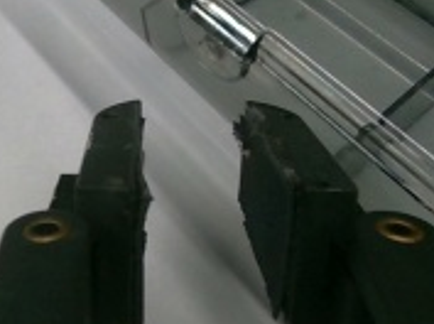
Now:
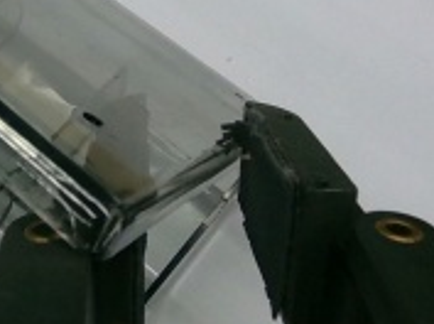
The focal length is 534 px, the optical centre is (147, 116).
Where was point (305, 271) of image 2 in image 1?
on the gripper
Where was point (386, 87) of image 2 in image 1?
out of view
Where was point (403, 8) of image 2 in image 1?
out of view
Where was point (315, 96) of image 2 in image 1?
out of view
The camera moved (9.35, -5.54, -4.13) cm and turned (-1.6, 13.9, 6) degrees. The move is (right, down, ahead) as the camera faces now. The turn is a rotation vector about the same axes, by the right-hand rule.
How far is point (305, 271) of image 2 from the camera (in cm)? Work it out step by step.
Match in image 1: it moves with the camera, so can't triangulate
Depth by eye ≈ 7.7 cm
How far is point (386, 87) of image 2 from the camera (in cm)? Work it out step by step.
Match in image 1: out of view, so can't triangulate
Depth by eye ≈ 23.3 cm
